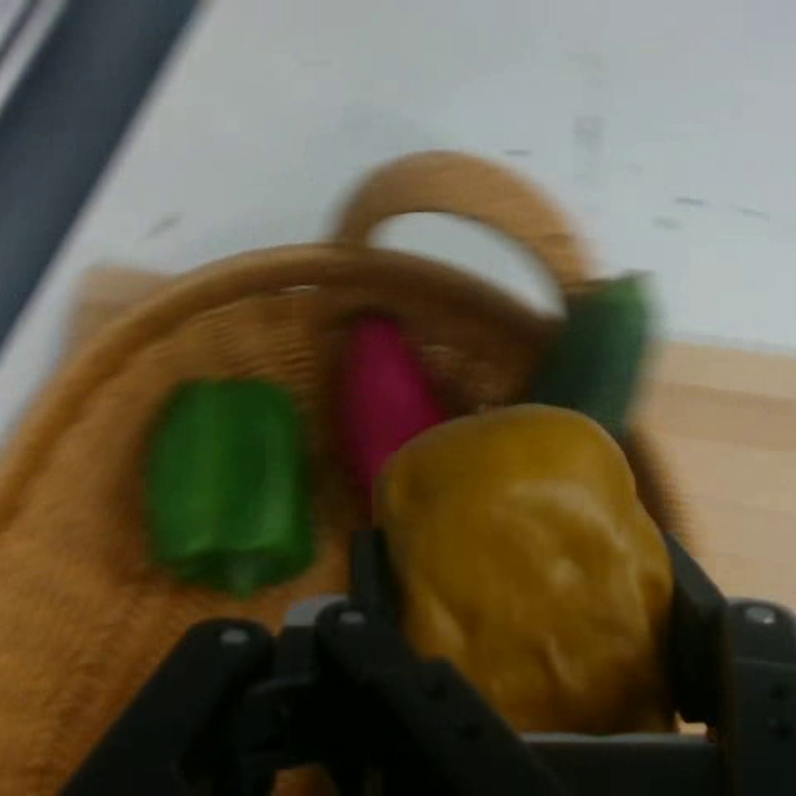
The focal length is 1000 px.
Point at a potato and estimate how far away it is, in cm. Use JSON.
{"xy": [526, 554], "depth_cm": 15.4}
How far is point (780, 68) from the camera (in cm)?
49.6
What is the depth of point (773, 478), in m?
0.434
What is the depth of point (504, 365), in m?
0.405
